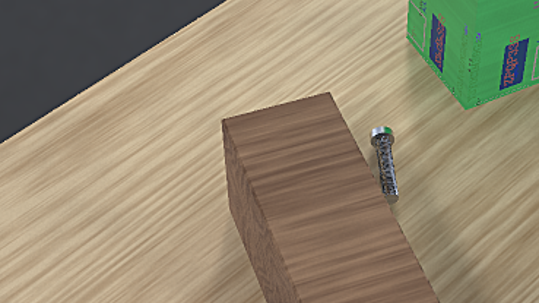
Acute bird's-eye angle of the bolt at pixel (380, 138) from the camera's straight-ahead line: 0 deg
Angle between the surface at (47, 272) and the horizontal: 0 deg
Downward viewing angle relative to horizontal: 47 deg
